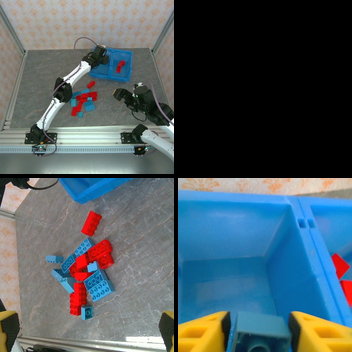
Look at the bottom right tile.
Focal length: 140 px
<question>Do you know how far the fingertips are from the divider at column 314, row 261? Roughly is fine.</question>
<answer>7 cm</answer>
